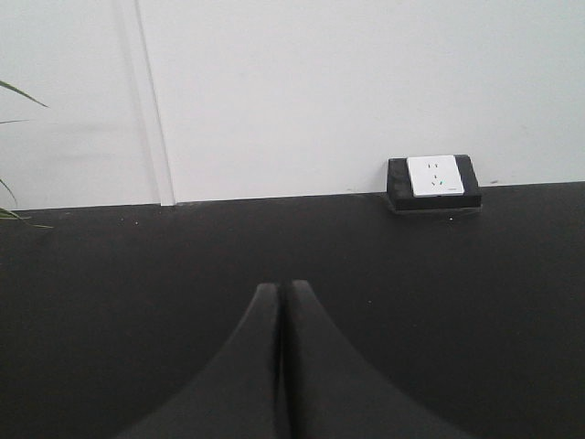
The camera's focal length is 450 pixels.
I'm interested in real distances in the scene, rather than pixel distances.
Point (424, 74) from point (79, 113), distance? It comes to 62.1 cm.
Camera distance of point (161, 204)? I'd estimate 88.5 cm.
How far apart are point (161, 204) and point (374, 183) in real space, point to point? roughly 41.7 cm
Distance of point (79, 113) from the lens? 82.6 cm from the camera.
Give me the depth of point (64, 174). 87.5 cm or so.
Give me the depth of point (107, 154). Somewhere near 85.7 cm.
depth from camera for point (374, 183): 87.1 cm from the camera.
